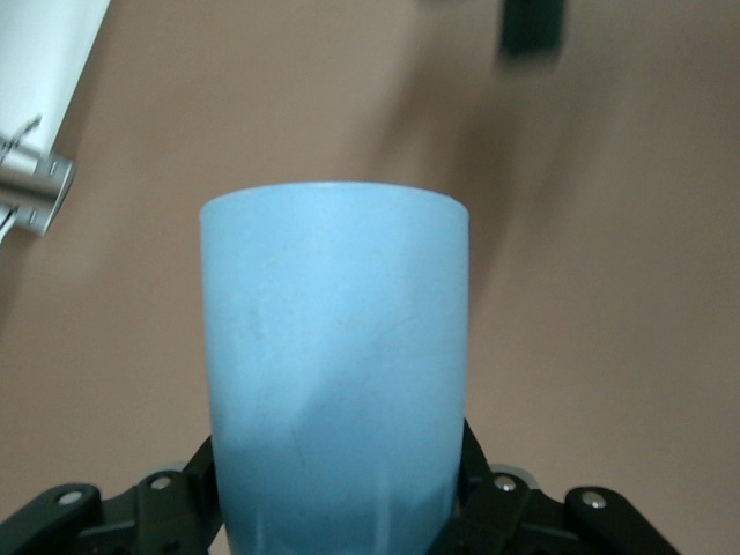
Q: Next, the distance between the spot at (167, 374) and the spot at (337, 406). Answer in cm. A rough figure will do.
A: 44 centimeters
Q: Next, the distance between the spot at (502, 372) and the spot at (63, 162). Answer in cm. A rough figure will do.
A: 52 centimeters
Q: Next, the distance between the spot at (441, 83) and the spot at (21, 474). Answer in cm. A rough figure will do.
A: 62 centimeters
Q: In this picture, how far from the camera is the spot at (502, 372), in cm? A rough figure will do.
A: 44 centimeters
Q: For this image, determine the depth of the spot at (63, 162). Answer in cm. A rough figure will do.
A: 49 centimeters
Q: Depth-wise, which is further back, the spot at (441, 83) or the spot at (337, 406)?
A: the spot at (441, 83)
Q: Between the spot at (21, 474) and the spot at (658, 291), which is nearer the lens?
A: the spot at (658, 291)
Q: The spot at (167, 374) — depth, in cm? A rough figure will do.
A: 48 centimeters
